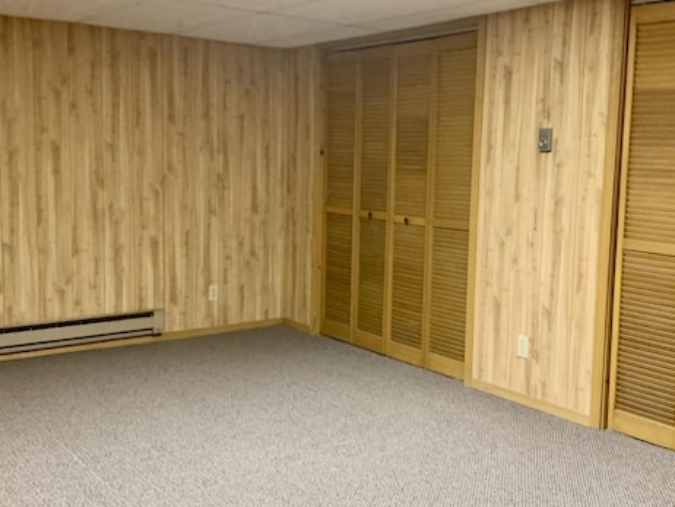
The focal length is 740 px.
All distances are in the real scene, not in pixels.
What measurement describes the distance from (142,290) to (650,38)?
3739 mm

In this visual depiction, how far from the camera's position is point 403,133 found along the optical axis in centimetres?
485

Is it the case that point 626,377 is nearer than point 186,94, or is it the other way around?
point 626,377

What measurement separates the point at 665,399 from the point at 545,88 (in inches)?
67.0

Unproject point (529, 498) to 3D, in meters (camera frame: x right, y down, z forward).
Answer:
(0.78, 1.00, 2.99)

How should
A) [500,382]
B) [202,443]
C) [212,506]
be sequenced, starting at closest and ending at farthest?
[212,506], [202,443], [500,382]

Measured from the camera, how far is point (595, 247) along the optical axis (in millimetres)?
3711

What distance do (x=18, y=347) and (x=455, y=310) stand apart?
2857mm

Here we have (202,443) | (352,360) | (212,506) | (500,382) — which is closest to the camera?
(212,506)

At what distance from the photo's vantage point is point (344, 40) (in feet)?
17.0

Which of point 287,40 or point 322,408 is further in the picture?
point 287,40

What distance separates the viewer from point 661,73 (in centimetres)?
340

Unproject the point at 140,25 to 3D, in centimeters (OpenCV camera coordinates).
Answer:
(-127, -148, 482)

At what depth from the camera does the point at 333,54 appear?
17.7ft

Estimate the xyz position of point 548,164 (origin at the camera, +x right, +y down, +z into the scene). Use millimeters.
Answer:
(1137, -480, 3912)

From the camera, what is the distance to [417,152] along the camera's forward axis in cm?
478

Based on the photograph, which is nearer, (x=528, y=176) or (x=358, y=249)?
(x=528, y=176)

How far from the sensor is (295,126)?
5.80 meters

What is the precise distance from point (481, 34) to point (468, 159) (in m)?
0.74

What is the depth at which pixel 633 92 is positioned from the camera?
3.52 m

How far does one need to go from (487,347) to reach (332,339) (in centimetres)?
155

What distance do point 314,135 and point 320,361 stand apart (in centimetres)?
174

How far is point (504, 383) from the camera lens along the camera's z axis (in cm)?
423
